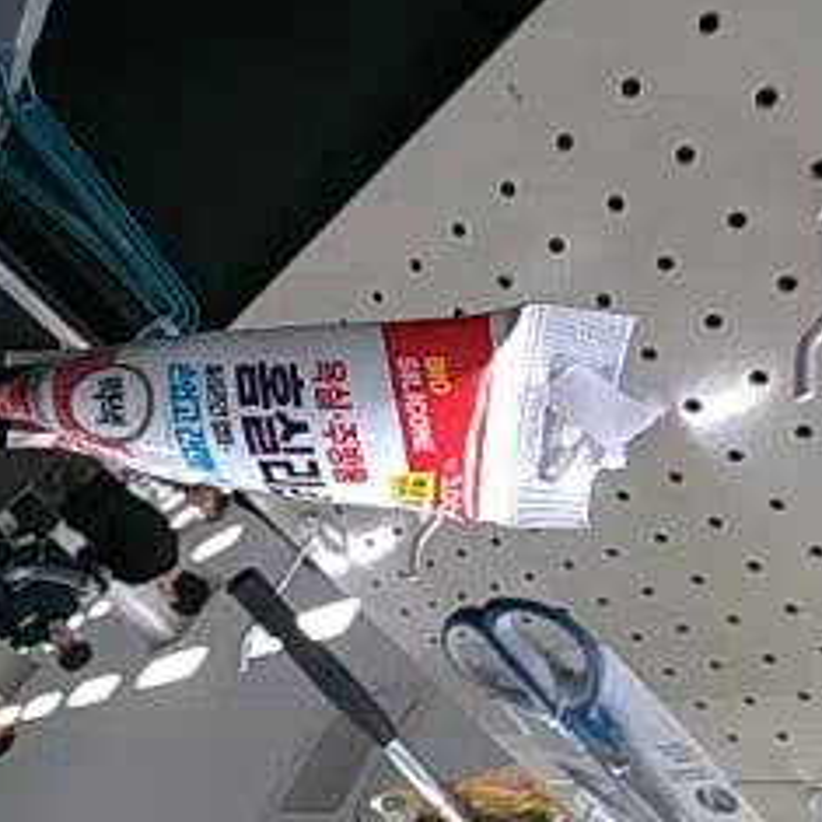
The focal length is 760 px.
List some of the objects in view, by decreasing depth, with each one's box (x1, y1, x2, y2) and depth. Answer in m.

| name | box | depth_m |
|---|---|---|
| metal pegboard hook | [238, 511, 350, 675] | 0.495 |
| blue scissors | [441, 598, 679, 822] | 0.316 |

